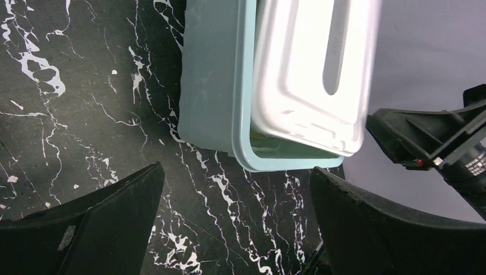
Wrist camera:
the white lid at pixel (313, 69) sideways distance from gripper (m): 0.079 right
jaw tip to the teal bin at pixel (215, 110) distance (m): 0.108
tool tip to the white lid at pixel (313, 69) along axis (m): 0.136
